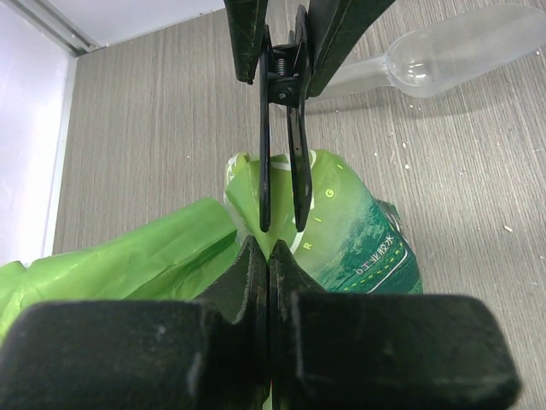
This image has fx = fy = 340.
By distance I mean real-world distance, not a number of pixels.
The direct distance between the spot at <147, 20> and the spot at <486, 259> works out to 20.5 inches.
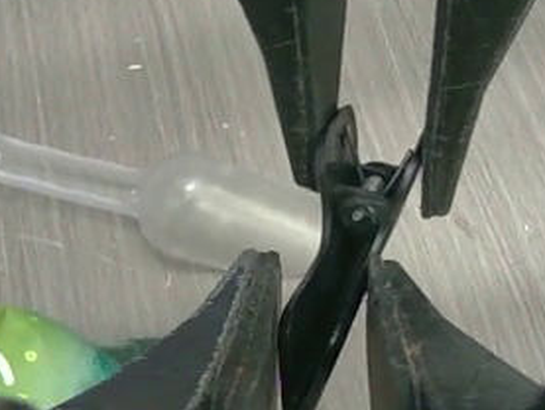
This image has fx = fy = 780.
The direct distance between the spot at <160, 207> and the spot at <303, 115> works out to 11.5 inches.
